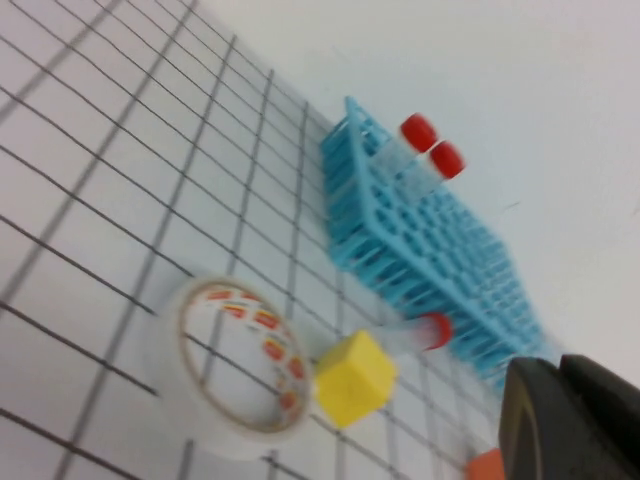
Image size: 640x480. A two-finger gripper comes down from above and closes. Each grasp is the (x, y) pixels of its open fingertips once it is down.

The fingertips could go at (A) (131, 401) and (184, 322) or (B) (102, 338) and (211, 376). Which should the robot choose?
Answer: B

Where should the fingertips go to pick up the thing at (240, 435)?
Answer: [[255, 405], [295, 463]]

